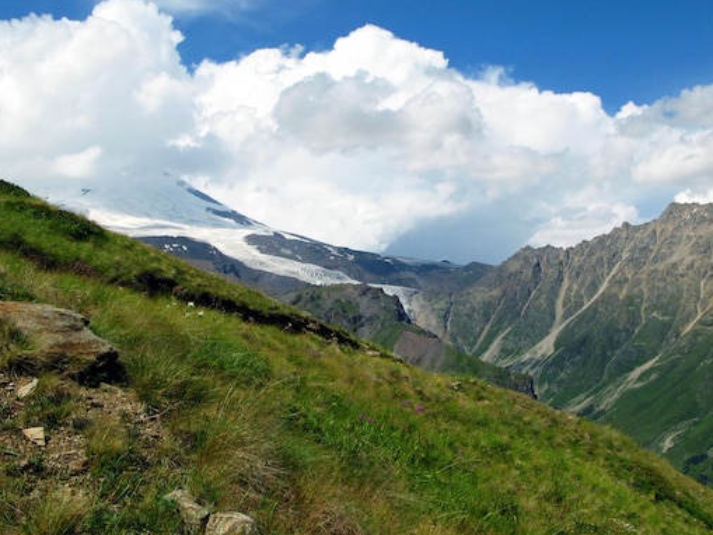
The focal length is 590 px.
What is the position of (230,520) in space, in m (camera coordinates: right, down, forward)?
(-1.32, 2.65, 6.34)

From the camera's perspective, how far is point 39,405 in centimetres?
741

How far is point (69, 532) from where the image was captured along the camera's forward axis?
224 inches

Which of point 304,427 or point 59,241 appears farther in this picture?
point 59,241

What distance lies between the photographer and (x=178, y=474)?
703 centimetres

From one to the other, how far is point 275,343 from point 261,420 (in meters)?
9.42

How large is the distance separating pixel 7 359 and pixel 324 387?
752cm

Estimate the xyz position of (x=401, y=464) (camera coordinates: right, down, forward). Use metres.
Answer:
(0.86, 3.72, 11.22)

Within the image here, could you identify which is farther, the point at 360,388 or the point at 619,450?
the point at 619,450

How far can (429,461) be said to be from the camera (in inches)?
492

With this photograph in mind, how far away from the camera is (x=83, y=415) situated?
24.8ft

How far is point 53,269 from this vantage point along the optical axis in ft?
75.7

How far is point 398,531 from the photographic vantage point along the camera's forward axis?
8.07 metres

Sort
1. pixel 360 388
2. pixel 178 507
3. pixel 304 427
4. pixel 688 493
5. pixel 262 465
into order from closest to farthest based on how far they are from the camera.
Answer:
pixel 178 507, pixel 262 465, pixel 304 427, pixel 360 388, pixel 688 493

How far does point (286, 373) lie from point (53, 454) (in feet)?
23.7

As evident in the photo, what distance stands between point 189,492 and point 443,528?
12.8 ft

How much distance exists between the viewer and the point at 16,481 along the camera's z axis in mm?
6130

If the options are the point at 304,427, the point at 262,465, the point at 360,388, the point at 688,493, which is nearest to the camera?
the point at 262,465

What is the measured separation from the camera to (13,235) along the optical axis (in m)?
25.5

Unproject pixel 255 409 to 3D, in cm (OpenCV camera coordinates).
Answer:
(-159, 225, 948)

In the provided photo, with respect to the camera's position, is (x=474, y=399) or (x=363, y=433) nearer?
(x=363, y=433)

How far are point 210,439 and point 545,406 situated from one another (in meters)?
24.7

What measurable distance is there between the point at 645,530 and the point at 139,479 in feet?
43.2
